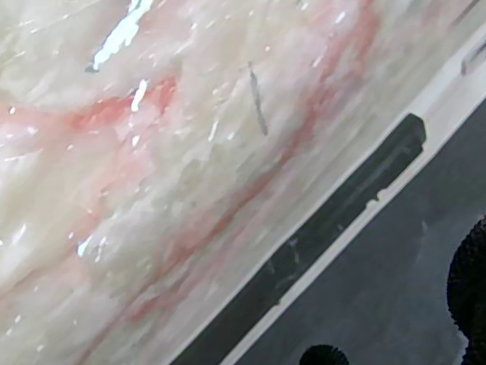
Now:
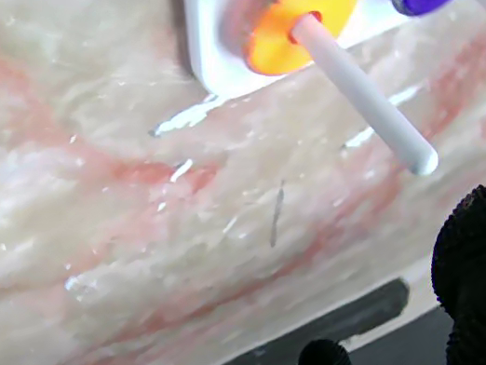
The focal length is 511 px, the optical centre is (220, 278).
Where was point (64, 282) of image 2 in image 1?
[76, 251]
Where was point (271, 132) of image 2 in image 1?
[216, 16]
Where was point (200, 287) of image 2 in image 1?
[210, 202]
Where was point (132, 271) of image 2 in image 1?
[136, 214]
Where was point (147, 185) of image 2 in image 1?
[111, 125]
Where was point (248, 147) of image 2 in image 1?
[198, 42]
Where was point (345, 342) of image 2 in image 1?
[374, 200]
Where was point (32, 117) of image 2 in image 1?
out of view
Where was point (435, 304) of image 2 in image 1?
[454, 128]
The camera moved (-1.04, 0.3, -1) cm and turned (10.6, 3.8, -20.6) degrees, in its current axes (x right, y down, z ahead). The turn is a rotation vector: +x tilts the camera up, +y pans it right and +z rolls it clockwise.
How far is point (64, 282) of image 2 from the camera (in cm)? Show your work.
In image 1: (76, 251)
Lens distortion: small
With the camera's turn undone = (76, 251) rotated by (-10.6, -3.8, 20.6) degrees = (42, 288)
Parallax in x = 42 − 64 = -22 px
Pixels from centre = 42 − 220 = -178 px
Depth = (focal length × move right − pixels from centre × move ahead) ÷ parallax = (511 × (-1.04) − (-178) × (-1)) ÷ (-22) = (-531.44 − 178) ÷ (-22) = -709.44 ÷ (-22) = 32.2 cm
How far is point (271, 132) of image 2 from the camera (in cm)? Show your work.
In image 1: (216, 16)
Lens distortion: small
With the camera's turn undone = (216, 16) rotated by (-10.6, -3.8, 20.6) degrees = (254, 133)
Parallax in x = 254 − 271 = -17 px
Pixels from centre = 254 − 220 = 34 px
Depth = (focal length × move right − pixels from centre × move ahead) ÷ parallax = (511 × (-1.04) − 34 × (-1)) ÷ (-17) = (-531.44 − (-34)) ÷ (-17) = -497.44 ÷ (-17) = 29.3 cm
